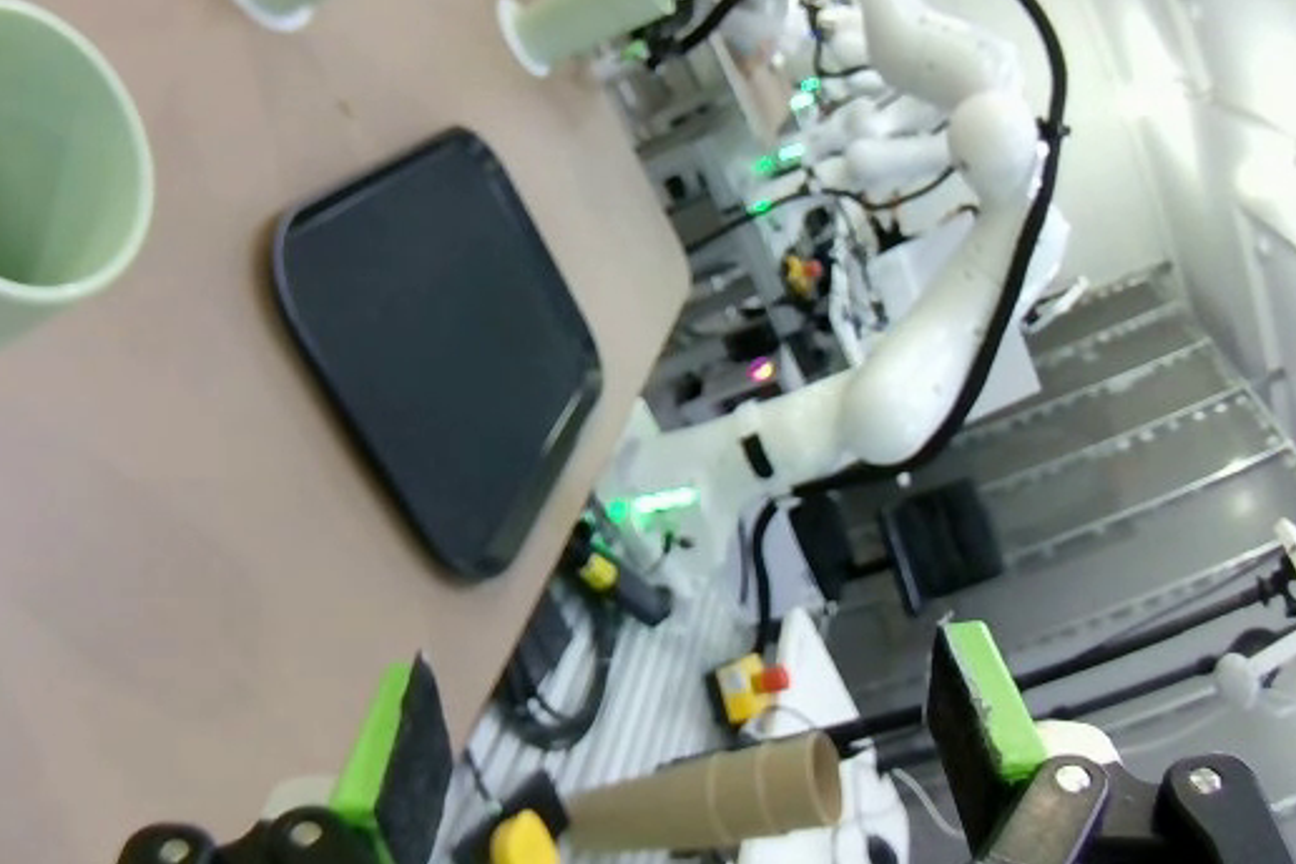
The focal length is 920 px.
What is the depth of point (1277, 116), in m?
2.754
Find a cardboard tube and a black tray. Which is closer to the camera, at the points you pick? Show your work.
Cardboard tube: pixel (779, 787), depth ~ 70.5 cm
Black tray: pixel (433, 317), depth ~ 62.9 cm
Comparison: 62.9 < 70.5
Answer: black tray
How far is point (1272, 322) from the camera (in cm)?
334.2
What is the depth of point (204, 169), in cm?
47.1
